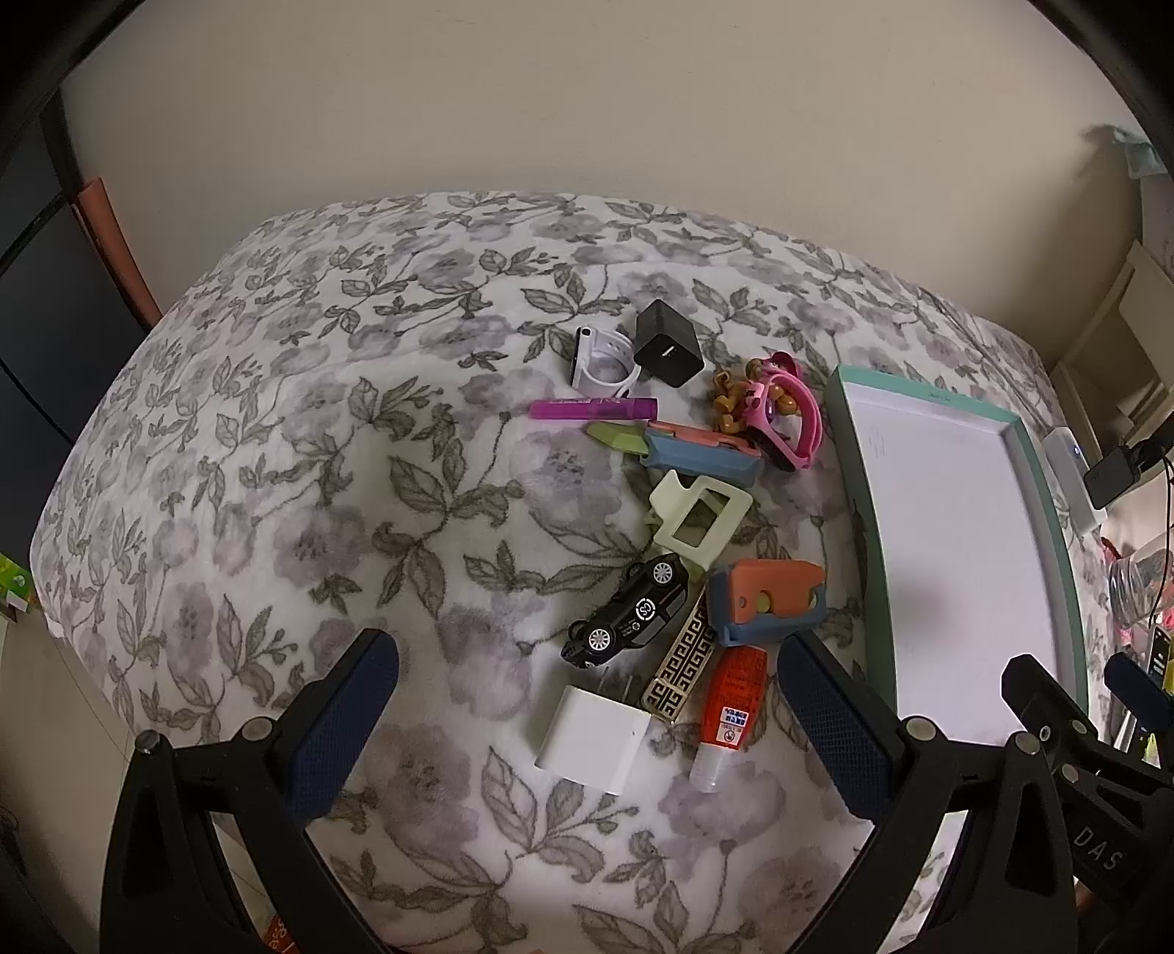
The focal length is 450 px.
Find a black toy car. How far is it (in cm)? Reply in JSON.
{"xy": [654, 588], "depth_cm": 20.7}
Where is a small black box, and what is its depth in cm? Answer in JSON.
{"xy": [666, 346], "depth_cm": 27.8}
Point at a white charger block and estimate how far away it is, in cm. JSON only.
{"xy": [593, 740], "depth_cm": 17.9}
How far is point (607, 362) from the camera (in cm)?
31.7
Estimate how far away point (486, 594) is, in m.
0.237
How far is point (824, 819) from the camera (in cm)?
17.2
